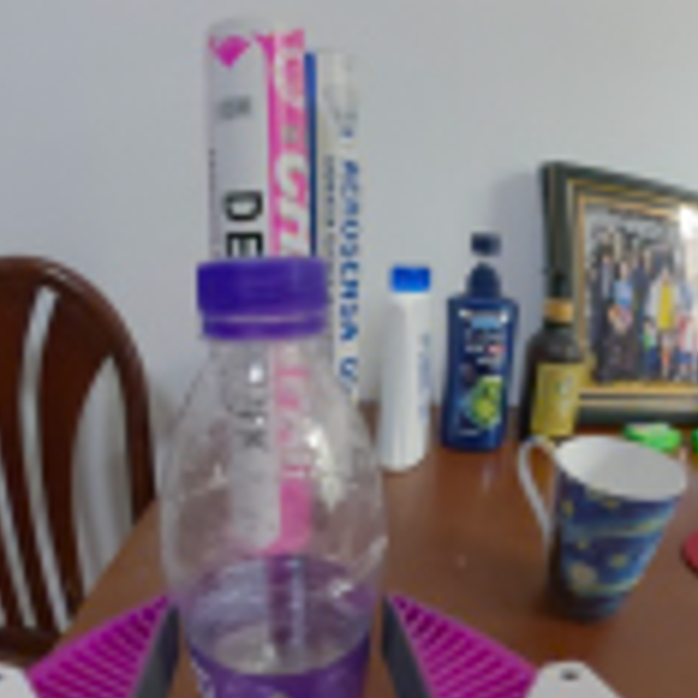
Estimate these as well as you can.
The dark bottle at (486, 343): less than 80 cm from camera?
Yes
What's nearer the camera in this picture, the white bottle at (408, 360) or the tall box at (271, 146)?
the tall box
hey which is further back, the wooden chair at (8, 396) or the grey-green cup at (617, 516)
That would be the wooden chair.
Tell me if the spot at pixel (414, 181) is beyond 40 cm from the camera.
Yes
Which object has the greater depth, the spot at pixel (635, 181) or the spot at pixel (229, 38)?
My answer is the spot at pixel (635, 181).
